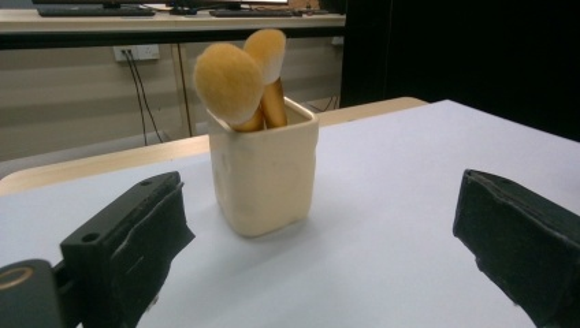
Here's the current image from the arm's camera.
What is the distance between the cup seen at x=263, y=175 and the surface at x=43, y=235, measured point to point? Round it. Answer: 8in.
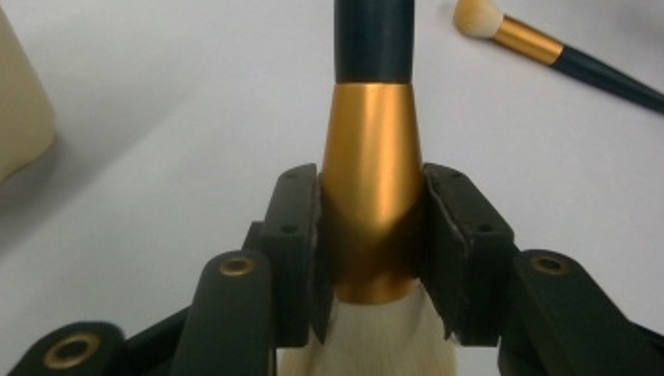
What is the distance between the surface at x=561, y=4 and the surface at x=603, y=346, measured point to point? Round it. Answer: 15in.
